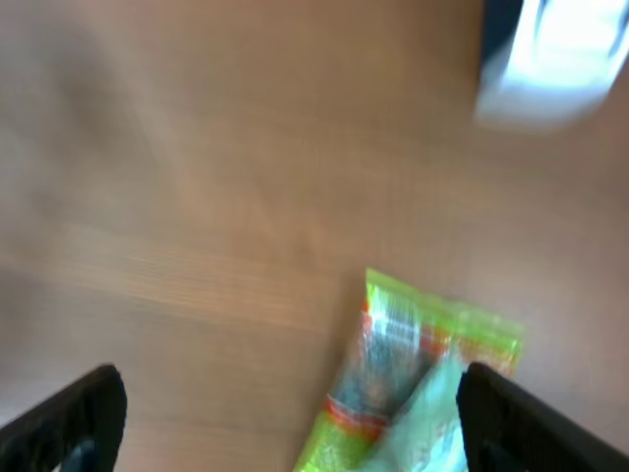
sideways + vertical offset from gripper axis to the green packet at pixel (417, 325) Right 9.4 cm / down 13.1 cm
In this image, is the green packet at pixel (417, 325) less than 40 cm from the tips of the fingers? Yes
